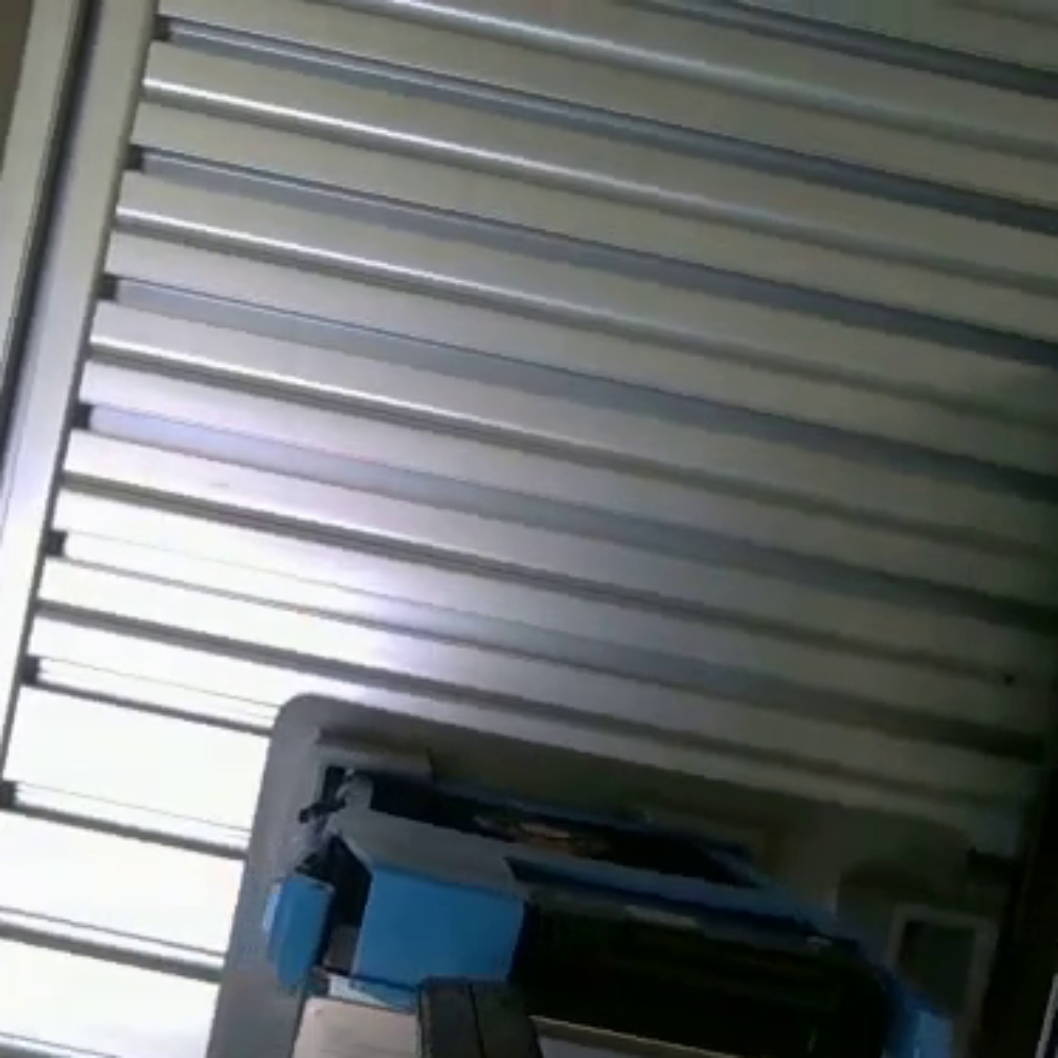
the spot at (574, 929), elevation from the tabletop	15.2 cm
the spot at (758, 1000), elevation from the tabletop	15.1 cm
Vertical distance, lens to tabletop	34.1 cm
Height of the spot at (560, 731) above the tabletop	0.0 cm
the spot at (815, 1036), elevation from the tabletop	15.2 cm
